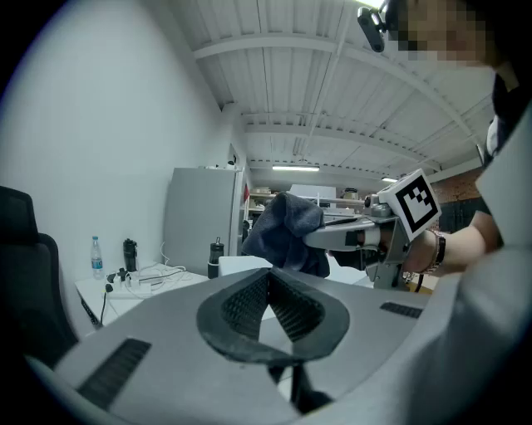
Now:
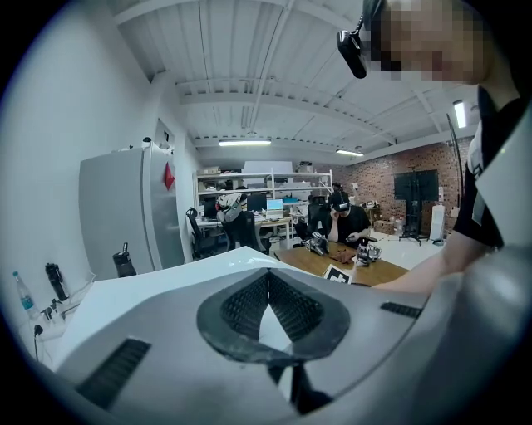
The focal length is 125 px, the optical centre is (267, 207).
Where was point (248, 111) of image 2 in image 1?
[300, 141]
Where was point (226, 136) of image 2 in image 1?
[278, 161]
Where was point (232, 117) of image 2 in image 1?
[285, 145]
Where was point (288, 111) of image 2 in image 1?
[336, 141]
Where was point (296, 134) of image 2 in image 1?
[342, 161]
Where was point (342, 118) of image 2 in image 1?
[387, 147]
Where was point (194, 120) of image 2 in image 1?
[252, 145]
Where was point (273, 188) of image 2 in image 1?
hidden
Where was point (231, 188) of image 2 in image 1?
hidden
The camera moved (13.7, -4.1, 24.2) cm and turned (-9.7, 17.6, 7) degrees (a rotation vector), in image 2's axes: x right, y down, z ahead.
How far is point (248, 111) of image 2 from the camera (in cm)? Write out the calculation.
Same point in image 1: (300, 141)
Lens distortion: too large to triangulate
Estimated depth ≈ 211.1 cm
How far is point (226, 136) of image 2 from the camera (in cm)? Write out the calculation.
Same point in image 1: (278, 161)
Lens distortion: too large to triangulate
Estimated depth ≈ 303.4 cm
